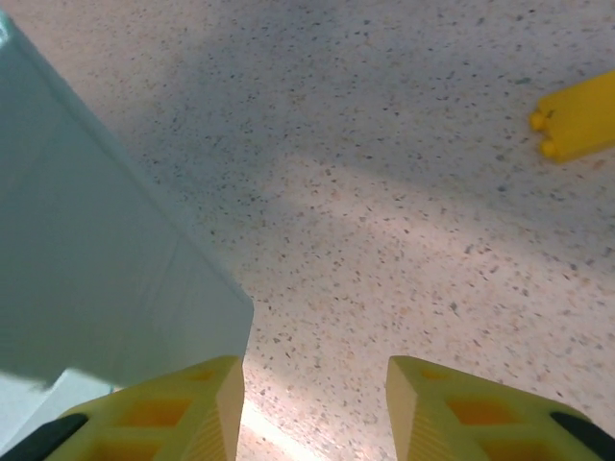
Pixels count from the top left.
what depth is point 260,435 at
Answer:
Roughly 23.6 centimetres.
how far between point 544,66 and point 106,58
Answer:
Roughly 38.3 centimetres.
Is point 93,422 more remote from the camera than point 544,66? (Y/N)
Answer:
N.
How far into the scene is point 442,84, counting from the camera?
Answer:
Roughly 22.2 centimetres.
